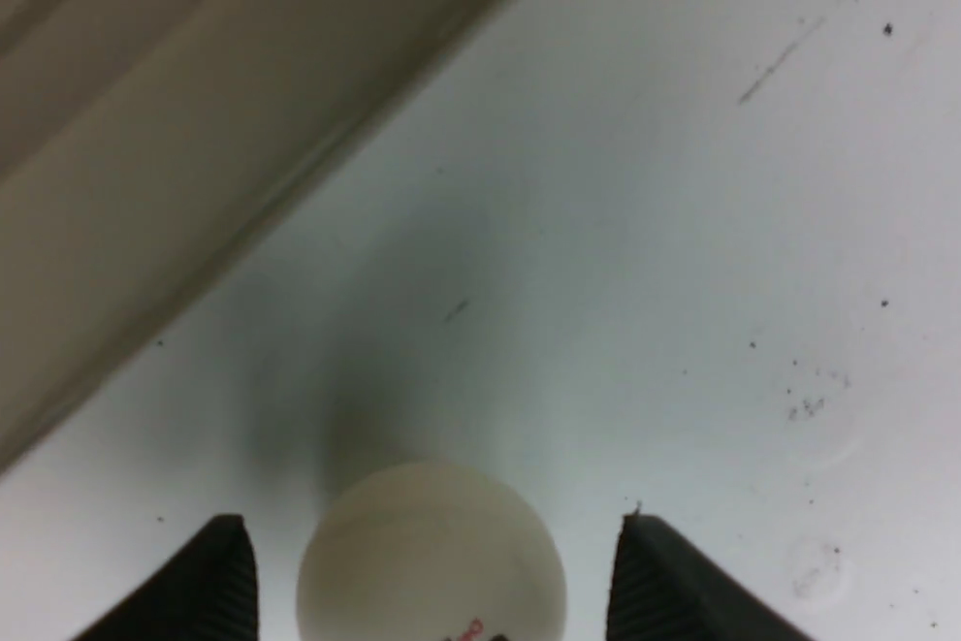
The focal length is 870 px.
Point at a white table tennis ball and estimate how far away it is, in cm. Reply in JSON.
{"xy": [429, 583], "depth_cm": 11.2}
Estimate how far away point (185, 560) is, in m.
0.10
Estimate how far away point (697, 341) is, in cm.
15.7
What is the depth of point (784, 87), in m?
0.16
